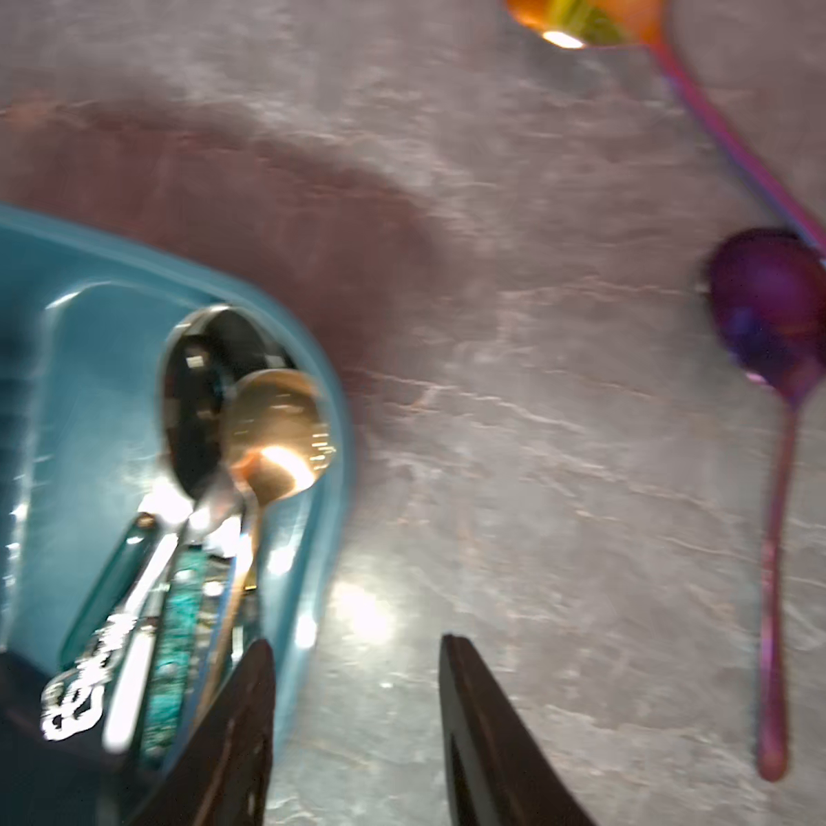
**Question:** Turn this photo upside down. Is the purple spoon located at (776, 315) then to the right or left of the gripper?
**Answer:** Left

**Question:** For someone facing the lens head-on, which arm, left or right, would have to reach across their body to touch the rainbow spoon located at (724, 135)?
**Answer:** Right

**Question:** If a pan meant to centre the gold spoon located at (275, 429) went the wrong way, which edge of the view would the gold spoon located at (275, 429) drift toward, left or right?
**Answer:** Left

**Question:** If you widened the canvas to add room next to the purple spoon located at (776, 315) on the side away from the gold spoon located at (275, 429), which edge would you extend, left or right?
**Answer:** Right

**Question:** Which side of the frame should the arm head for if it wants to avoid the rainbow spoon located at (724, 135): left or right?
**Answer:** Left

